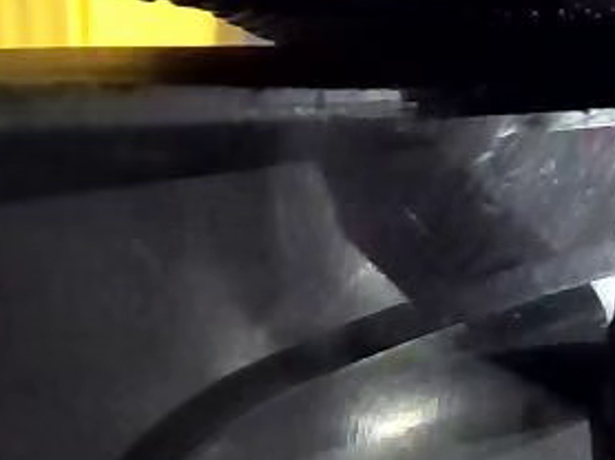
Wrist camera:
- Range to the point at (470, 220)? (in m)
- roughly 0.086 metres
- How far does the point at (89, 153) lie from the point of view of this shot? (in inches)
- roughly 3.0 inches
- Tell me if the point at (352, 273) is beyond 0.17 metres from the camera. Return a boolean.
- false
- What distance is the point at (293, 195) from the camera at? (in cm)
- roughly 8.1 centimetres
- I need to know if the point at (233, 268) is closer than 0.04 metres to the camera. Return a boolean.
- false
